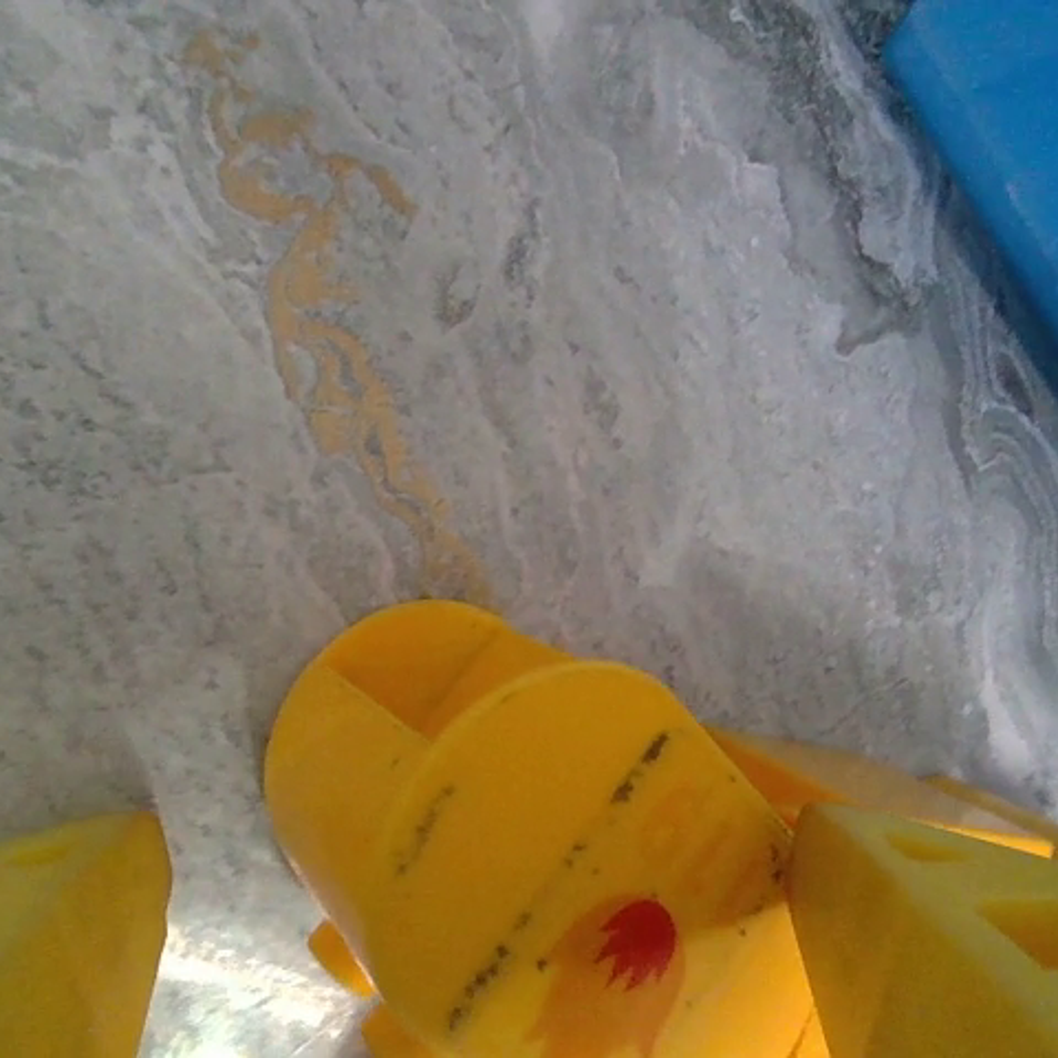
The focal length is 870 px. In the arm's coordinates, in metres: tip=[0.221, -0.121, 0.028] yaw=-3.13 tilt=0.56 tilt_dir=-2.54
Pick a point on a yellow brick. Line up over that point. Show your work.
Yellow brick: pixel (494, 818)
Spot straight below the gripper: (472, 855)
Gap right in the picture: about -0.007 m (measured in the arm's xy plane; from this camera angle, the point appears right of the landing spot)
Gap up in the picture: about 0.014 m
Picture right, in the arm's axes = (cos(yaw), sin(yaw)) = (cos(-3.13), sin(-3.13)) = (-1.000, -0.012)
Picture up, in the arm's axes = (-sin(yaw), cos(yaw)) = (0.012, -1.000)
Move = gap right * picture right + gap up * picture up = -0.007 * (-1.000, -0.012) + 0.014 * (0.012, -1.000) = (0.007, -0.014) m
Target = tip + move = (0.221, -0.121) + (0.007, -0.014) = (0.228, -0.135) m
Distance to move = sqrt(0.007^2 + (-0.014)^2) = 0.016 m
Lined up before moving (within 0.02 m)? 0.016 < 0.02, so yes
